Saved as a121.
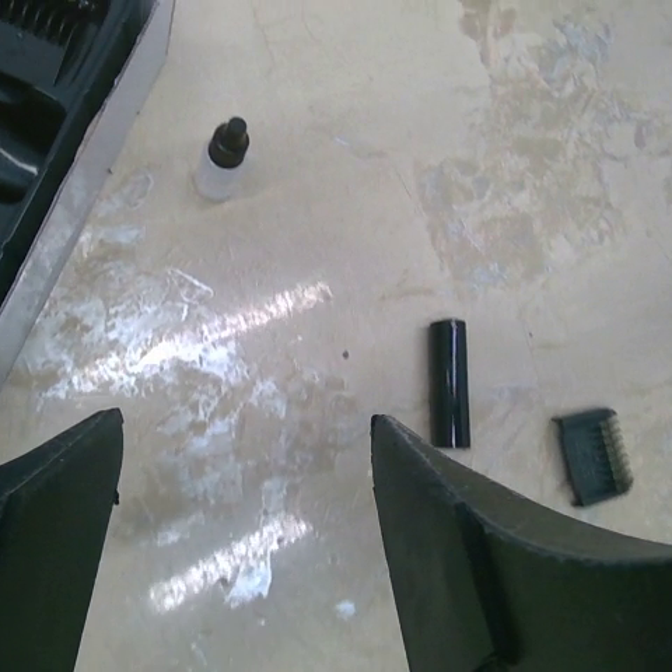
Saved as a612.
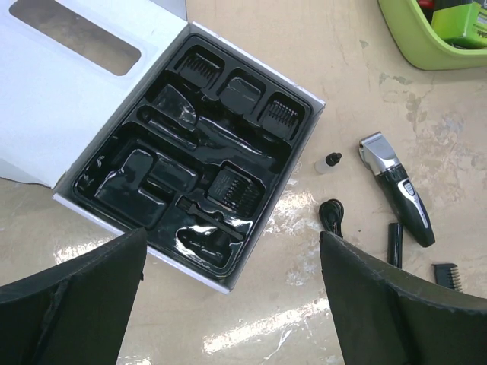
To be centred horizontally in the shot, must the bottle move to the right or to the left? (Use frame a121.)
Right.
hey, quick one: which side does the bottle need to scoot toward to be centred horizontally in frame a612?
Left.
